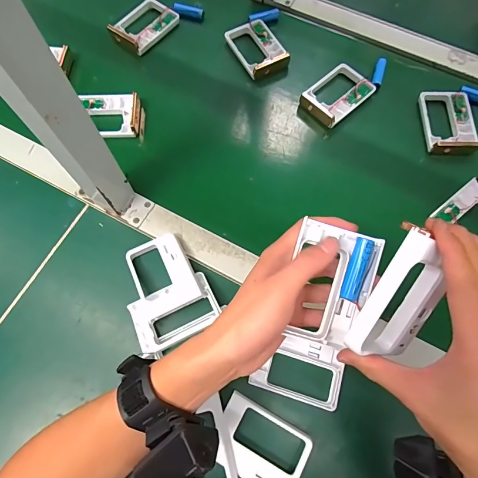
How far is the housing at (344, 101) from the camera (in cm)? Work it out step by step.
Edges: (312, 115), (361, 75)
Real size ≈ 9.2 cm
Size in pixels = √((361 - 312)² + (115 - 75)²) = 63 px
Focal length ≈ 350 px
Depth = focal length × real size / size in pixels = 350 × 9.2 / 63 = 51.1 cm
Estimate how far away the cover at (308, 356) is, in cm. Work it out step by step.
Edges: (248, 377), (337, 407)
Real size ≈ 10.1 cm
Size in pixels = √((337 - 248)² + (407 - 377)²) = 94 px
Depth = focal length × real size / size in pixels = 350 × 10.1 / 94 = 37.6 cm
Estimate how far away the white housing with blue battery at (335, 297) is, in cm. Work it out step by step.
Edges: (343, 228), (311, 340)
Real size ≈ 9.3 cm
Size in pixels = √((343 - 311)² + (340 - 228)²) = 116 px
Depth = focal length × real size / size in pixels = 350 × 9.3 / 116 = 28.1 cm
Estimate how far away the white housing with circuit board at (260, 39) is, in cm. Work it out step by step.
Edges: (241, 25), (275, 72)
Real size ≈ 9.0 cm
Size in pixels = √((275 - 241)² + (72 - 25)²) = 58 px
Depth = focal length × real size / size in pixels = 350 × 9.0 / 58 = 54.3 cm
